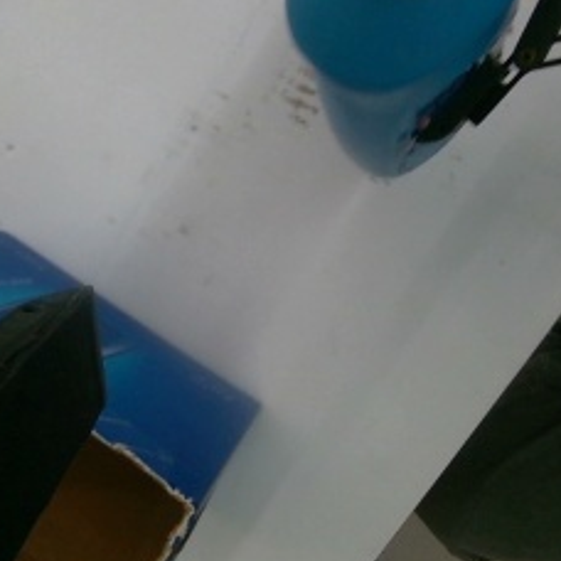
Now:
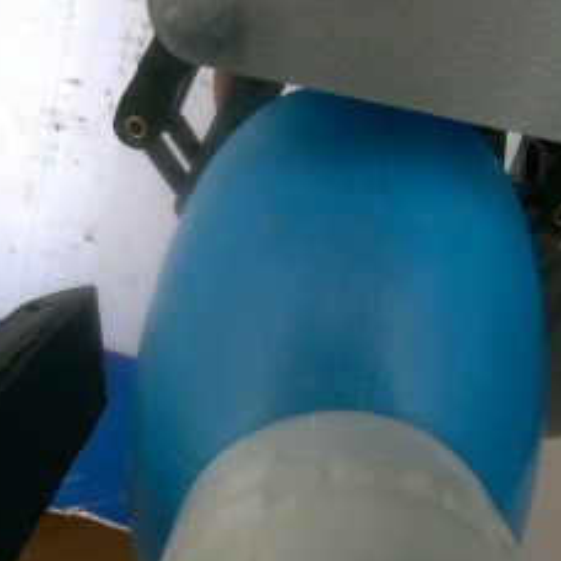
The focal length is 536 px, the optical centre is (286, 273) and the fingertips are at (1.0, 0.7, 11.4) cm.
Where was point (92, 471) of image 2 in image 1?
[137, 419]
